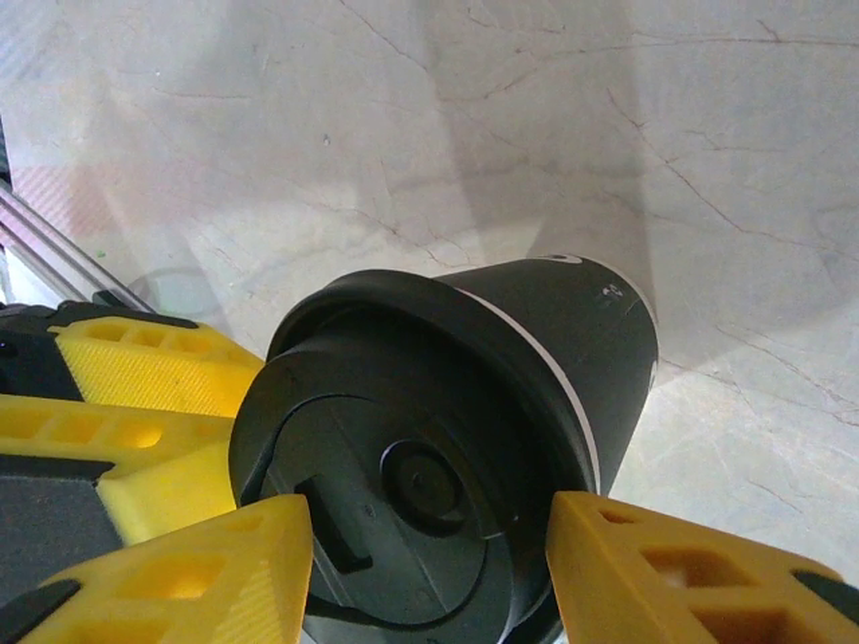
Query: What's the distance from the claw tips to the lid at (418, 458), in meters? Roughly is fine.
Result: Approximately 0.01m.
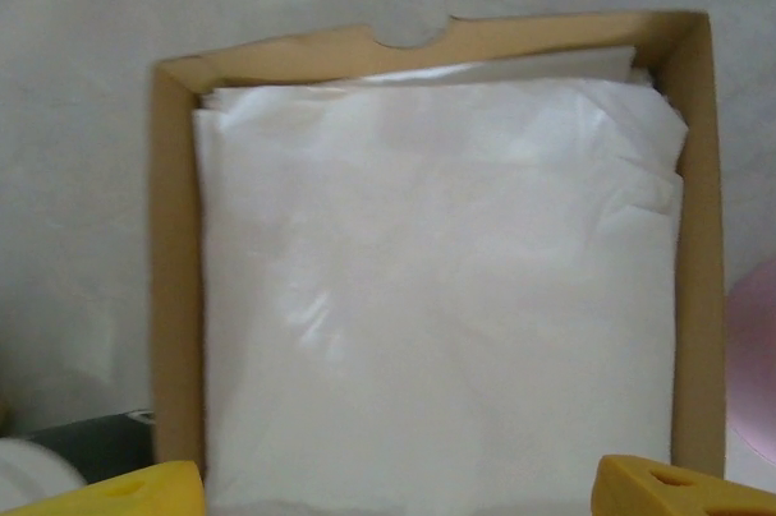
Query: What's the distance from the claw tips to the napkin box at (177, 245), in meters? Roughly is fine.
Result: Approximately 0.16m.
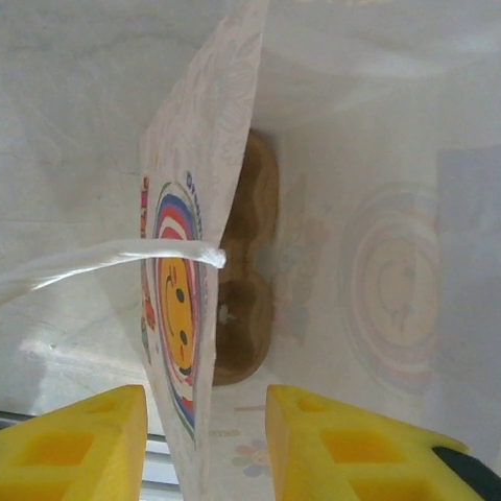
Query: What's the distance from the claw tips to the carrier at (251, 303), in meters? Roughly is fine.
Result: Approximately 0.26m.
